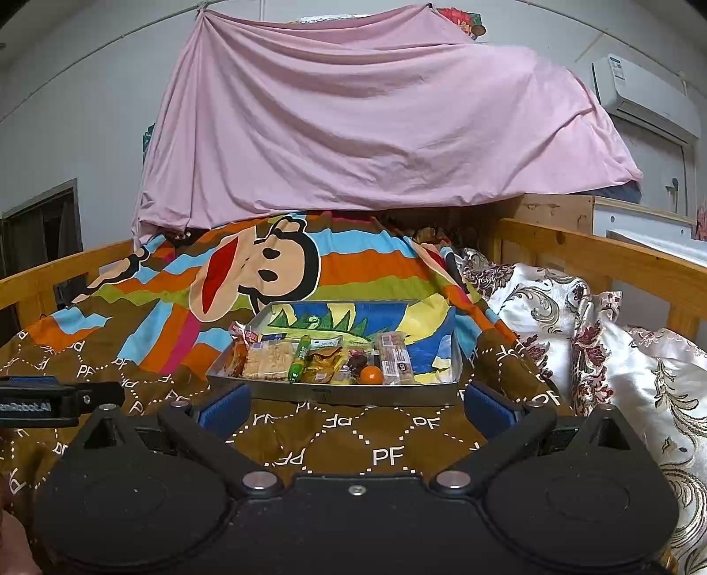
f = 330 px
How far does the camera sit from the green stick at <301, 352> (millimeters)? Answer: about 485 mm
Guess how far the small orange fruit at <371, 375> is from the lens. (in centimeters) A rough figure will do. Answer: about 41 cm
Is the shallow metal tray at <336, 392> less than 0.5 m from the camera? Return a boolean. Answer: true
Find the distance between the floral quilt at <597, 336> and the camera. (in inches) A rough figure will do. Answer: about 11 in
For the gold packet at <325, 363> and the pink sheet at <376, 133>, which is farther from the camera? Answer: the pink sheet
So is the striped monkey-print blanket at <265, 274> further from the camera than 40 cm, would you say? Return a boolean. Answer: true
